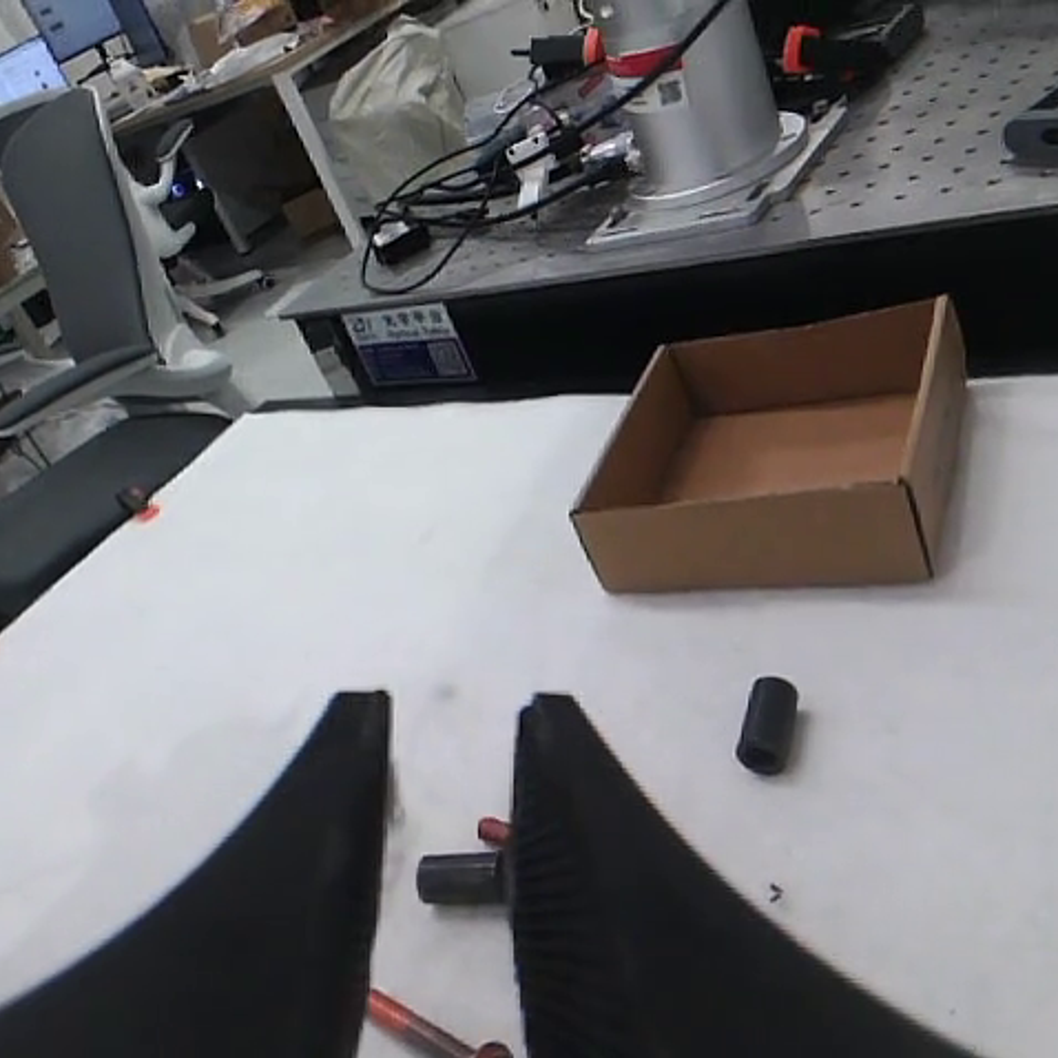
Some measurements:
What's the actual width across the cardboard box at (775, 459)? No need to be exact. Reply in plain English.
Probably around 16cm.
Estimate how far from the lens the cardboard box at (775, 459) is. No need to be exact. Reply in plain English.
I'd estimate 56cm.
